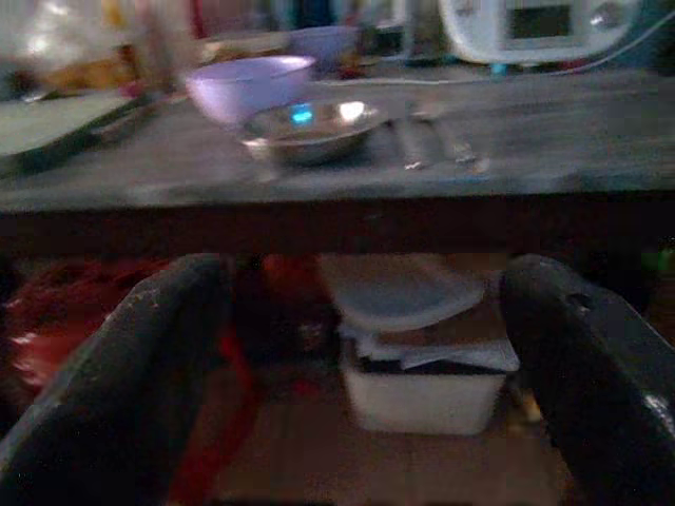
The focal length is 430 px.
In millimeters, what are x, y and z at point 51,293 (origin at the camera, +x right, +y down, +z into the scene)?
(-449, 63, 676)

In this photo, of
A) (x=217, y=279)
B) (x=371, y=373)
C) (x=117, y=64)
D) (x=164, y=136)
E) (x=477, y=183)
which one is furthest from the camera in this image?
(x=371, y=373)

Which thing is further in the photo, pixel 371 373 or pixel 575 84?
pixel 371 373

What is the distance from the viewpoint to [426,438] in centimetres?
92.6

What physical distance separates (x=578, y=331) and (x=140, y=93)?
2.251 ft

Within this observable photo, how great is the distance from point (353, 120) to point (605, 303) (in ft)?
1.287

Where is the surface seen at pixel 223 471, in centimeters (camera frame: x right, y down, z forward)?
(-23.8, 45.6, 89.7)

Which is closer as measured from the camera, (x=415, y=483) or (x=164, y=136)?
(x=164, y=136)

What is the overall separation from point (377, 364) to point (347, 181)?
542 mm

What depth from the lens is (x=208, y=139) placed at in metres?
0.476

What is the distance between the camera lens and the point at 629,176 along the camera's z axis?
34.0cm

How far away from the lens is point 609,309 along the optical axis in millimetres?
72

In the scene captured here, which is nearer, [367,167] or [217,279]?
[217,279]

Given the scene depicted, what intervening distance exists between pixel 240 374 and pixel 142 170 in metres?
0.605

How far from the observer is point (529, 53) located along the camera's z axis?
637 mm

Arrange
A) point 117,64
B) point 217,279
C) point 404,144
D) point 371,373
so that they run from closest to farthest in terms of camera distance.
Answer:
point 217,279 < point 404,144 < point 117,64 < point 371,373

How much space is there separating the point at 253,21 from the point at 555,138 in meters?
0.636

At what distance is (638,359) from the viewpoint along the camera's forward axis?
0.204 feet

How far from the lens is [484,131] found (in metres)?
0.437

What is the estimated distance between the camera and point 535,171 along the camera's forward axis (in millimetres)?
349

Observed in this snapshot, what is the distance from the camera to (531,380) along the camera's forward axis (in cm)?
8.5

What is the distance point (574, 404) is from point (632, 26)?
29.57 inches

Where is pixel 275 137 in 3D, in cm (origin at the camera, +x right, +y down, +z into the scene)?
(-6.2, -11.6, 43.2)
